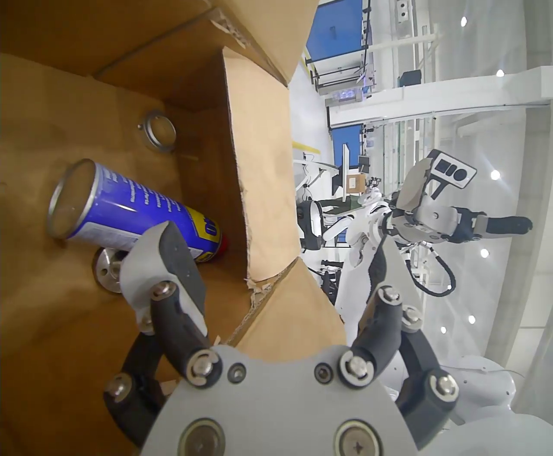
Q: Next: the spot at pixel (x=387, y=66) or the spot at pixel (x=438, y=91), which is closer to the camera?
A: the spot at pixel (x=438, y=91)
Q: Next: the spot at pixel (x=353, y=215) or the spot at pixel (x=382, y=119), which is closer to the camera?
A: the spot at pixel (x=353, y=215)
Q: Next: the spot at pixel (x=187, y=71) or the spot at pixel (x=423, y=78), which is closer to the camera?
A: the spot at pixel (x=187, y=71)
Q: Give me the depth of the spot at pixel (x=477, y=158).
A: about 5.95 m
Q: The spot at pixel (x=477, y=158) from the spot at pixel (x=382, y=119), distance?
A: about 3.20 m
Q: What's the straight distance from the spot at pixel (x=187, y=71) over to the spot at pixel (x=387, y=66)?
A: about 8.04 m
